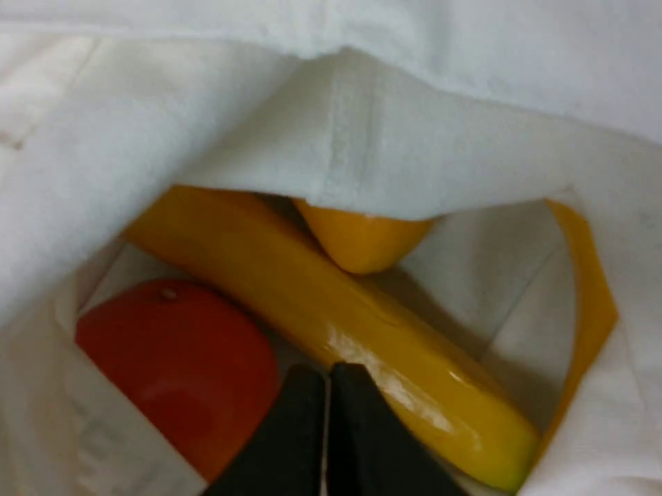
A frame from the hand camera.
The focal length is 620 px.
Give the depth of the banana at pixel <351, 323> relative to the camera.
0.193 meters.
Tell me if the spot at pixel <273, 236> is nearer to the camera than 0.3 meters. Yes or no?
Yes.
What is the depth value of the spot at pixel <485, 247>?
0.218 meters.
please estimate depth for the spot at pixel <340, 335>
0.193 meters.
